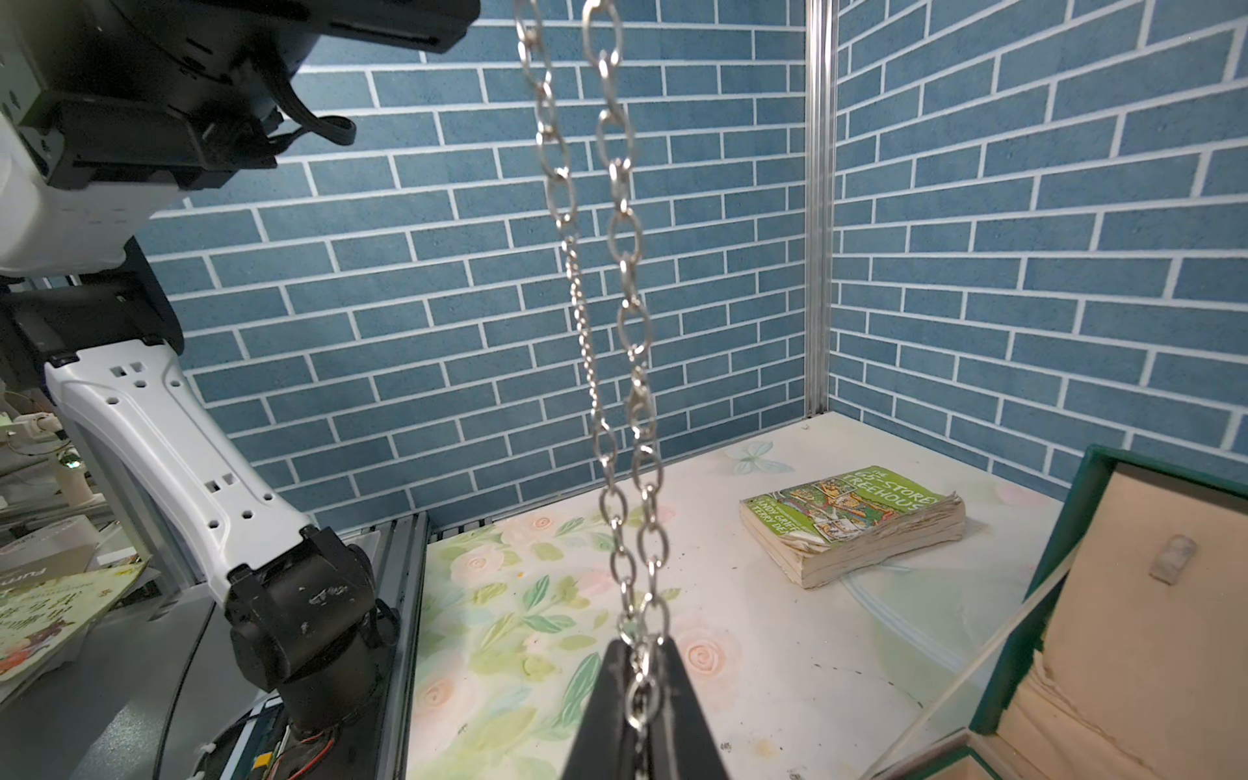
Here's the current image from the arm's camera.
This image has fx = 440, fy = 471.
Operator: Along its longest axis, how long is the green paperback book located at (829, 526) (cm)?
Robot: around 21.3 centimeters
Operator: How far does the camera sit from the box located at (1115, 689) (cm)?
Robot: Roughly 21.5 centimeters.
